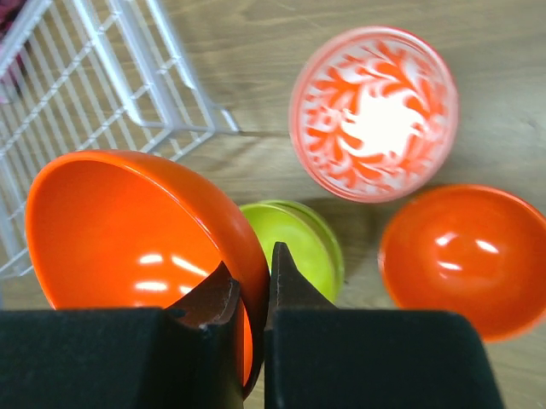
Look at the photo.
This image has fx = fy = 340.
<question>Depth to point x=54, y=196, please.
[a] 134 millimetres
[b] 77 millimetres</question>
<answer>a</answer>
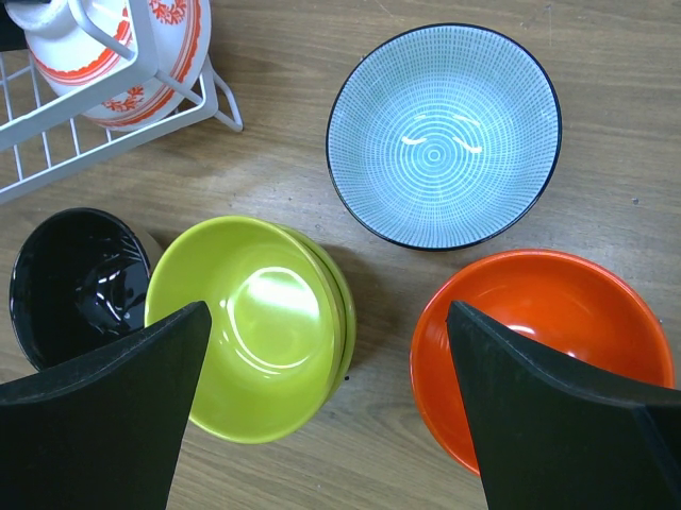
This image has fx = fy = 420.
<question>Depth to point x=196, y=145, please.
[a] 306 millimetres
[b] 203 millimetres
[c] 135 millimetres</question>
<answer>a</answer>
